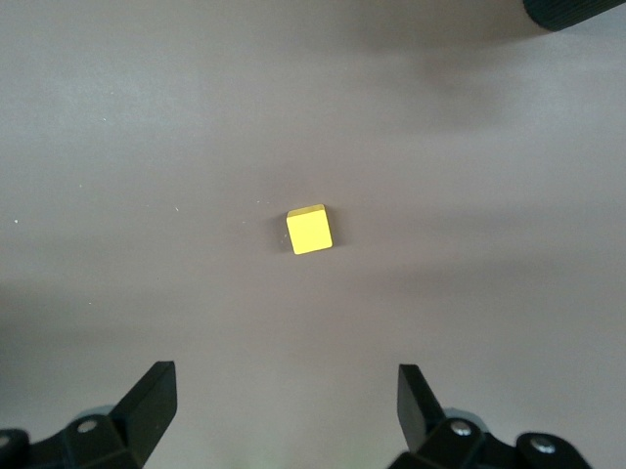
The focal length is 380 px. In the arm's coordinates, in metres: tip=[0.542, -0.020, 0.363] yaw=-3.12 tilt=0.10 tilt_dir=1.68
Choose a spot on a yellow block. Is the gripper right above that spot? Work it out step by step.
Yellow block: pixel (307, 224)
Going straight down, the gripper lands at: (301, 230)
Error right in the image ≈ 0.007 m
Error up in the image ≈ 0.009 m
Image right, in the arm's axes = (cos(yaw), sin(yaw)) = (cos(-3.12), sin(-3.12)) = (-1.000, -0.022)
Image up, in the arm's axes = (-sin(yaw), cos(yaw)) = (0.022, -1.000)
Move = error right × image right + error up × image up = 0.007 × (-1.000, -0.022) + 0.009 × (0.022, -1.000) = (-0.007, -0.009) m
Goal = tip + move = (0.542, -0.020) + (-0.007, -0.009) = (0.535, -0.029) m
Length of the move = √((-0.007)² + (-0.009)²) = 0.011 m
Lined up (within 0.02 m)? 0.011 < 0.02, so yes
